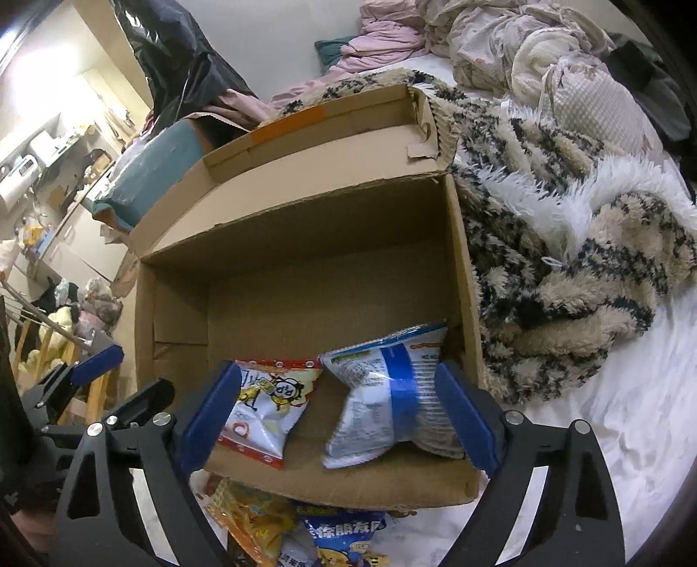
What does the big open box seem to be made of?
Brown cardboard
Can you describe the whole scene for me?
A gripper with blue-padded fingers is at an open box holding a couple of packets, with more colourful packets lying in front of it. The box sits on a white sheet beside a fluffy patterned blanket and some rumpled fabric. Behind it on the left is a cluttered room with assorted household items.
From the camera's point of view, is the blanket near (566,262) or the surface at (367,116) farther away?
the surface at (367,116)
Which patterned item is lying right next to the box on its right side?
A fluffy black, cream and white blanket
